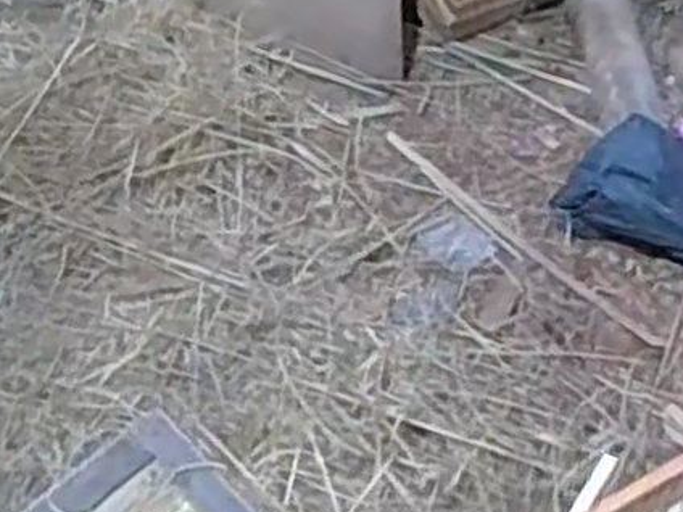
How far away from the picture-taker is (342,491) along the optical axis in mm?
1063

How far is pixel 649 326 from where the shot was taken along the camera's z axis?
1168 mm

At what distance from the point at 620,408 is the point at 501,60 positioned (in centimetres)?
53.6

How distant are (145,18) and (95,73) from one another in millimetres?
94

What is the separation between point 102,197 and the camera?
125.9cm

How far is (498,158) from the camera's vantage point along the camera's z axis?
1349mm

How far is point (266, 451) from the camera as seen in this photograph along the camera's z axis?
3.446 feet

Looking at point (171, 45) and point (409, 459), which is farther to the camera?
point (171, 45)

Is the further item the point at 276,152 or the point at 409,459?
the point at 276,152

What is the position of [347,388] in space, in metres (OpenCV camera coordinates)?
(0.006, 0.134, 1.132)

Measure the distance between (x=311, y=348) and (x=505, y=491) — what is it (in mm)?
247

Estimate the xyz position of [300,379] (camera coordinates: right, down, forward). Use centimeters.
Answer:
(-4.2, 12.6, 114.5)

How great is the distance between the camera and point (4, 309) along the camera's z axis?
1192 millimetres

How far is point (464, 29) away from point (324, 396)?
60.7 centimetres

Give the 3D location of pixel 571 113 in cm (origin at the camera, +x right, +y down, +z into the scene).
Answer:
(29.4, -18.3, 138.1)

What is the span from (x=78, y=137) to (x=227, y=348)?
1.012ft

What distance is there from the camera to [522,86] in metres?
1.416

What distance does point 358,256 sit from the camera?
1.256m

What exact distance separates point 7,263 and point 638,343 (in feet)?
2.275

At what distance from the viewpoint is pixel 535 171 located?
1332 millimetres
